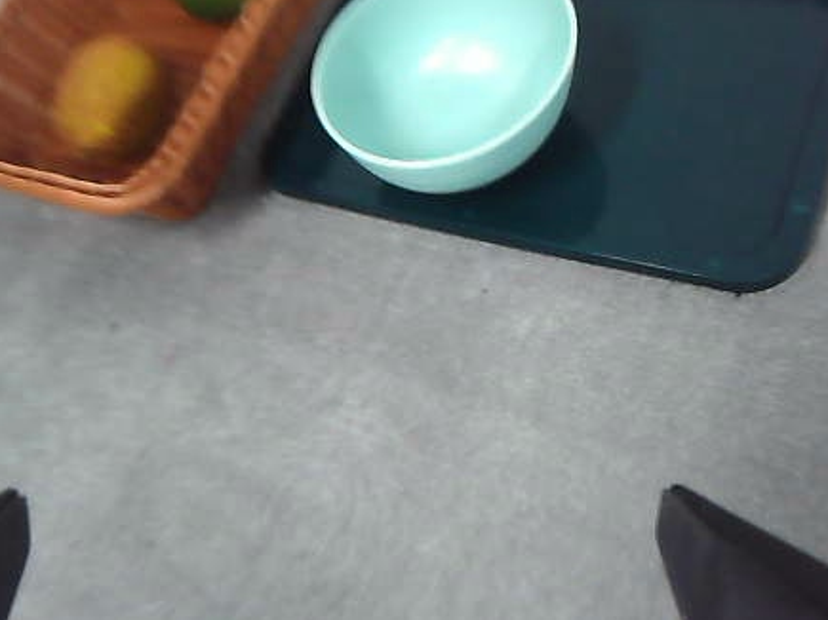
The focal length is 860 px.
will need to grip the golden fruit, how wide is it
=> 5.7 centimeters.
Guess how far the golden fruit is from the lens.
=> 45.4 centimeters.
